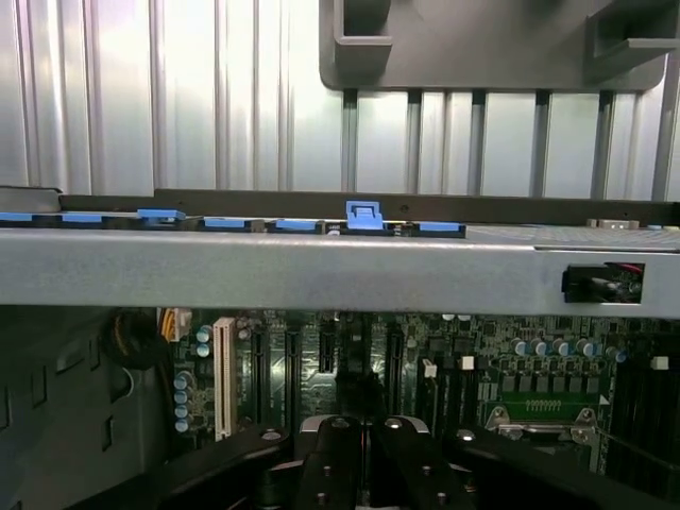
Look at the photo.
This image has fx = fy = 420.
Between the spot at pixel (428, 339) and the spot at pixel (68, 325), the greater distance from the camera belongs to the spot at pixel (428, 339).
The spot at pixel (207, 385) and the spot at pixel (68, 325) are 4.2in apart.
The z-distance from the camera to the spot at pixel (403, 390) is 10.1in.
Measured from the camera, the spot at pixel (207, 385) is 10.1in away.
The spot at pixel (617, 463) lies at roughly 10.4in from the camera.
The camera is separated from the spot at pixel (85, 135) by 10.0in.
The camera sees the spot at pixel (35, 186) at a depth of 10.2in.
